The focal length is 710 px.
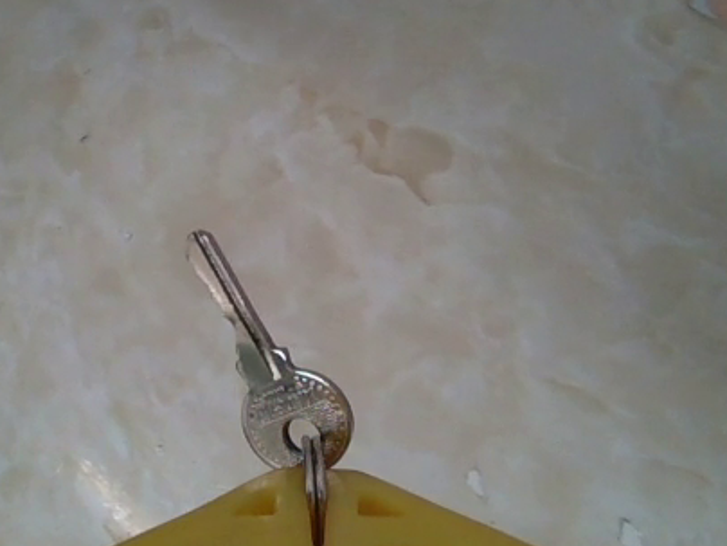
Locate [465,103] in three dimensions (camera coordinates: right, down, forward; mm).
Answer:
(41, -69, 291)

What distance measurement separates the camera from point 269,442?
0.093 metres

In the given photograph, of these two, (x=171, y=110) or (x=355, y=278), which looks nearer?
(x=355, y=278)

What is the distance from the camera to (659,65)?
0.277m

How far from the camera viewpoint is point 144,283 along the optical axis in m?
0.302

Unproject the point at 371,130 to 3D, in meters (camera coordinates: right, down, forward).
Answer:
(0.003, -0.060, 0.297)

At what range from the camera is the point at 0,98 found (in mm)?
346

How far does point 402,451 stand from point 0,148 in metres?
0.244

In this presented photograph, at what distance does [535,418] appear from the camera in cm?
25.6

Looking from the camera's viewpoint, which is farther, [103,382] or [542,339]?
[103,382]

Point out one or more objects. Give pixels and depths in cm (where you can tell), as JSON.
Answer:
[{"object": "marble-pattern table", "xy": [58, 109], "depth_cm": 33.6}, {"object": "key", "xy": [269, 352]}]

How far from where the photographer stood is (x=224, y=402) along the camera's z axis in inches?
11.08

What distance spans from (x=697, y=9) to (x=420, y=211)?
131 mm

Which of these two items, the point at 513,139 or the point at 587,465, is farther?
the point at 513,139

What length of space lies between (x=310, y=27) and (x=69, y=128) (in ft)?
0.417

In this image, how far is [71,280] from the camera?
311 millimetres

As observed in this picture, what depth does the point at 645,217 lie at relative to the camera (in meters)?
0.265

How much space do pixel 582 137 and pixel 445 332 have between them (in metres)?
0.092
